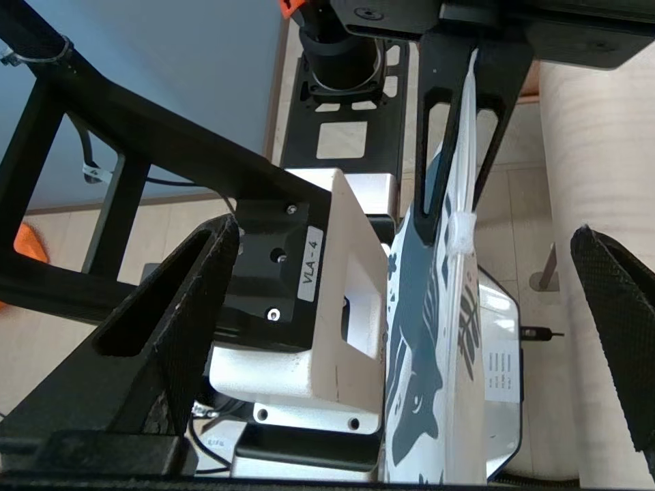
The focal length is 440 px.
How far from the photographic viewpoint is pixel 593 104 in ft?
1.011

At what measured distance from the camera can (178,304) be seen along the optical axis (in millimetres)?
86

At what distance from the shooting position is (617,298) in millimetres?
91

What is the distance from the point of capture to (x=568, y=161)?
0.307m

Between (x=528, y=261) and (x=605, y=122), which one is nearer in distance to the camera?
(x=605, y=122)

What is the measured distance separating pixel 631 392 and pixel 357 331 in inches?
14.36

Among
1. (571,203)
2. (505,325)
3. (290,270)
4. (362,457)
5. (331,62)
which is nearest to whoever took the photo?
(290,270)

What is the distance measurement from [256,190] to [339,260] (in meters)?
0.067

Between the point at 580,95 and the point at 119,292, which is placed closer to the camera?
the point at 119,292

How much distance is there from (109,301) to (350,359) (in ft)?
0.549

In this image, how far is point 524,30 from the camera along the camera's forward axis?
138 millimetres

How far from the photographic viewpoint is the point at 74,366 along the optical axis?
0.072 m

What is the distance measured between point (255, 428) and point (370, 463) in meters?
0.135

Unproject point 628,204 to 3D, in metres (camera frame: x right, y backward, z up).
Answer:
(0.198, -0.272, 0.027)

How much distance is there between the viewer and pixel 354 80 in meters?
0.575

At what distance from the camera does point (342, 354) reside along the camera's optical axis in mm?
289

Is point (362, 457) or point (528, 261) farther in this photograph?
point (528, 261)

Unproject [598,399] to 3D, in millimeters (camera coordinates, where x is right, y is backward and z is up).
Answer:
(152, -233, -87)

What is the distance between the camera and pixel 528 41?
0.141 m

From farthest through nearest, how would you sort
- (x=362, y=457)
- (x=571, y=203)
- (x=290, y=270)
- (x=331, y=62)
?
(x=331, y=62), (x=362, y=457), (x=571, y=203), (x=290, y=270)

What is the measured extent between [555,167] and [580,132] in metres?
0.030

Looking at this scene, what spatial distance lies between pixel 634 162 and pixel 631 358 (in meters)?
0.258

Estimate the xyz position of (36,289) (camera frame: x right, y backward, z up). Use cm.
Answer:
(-10.8, -17.4, -1.6)
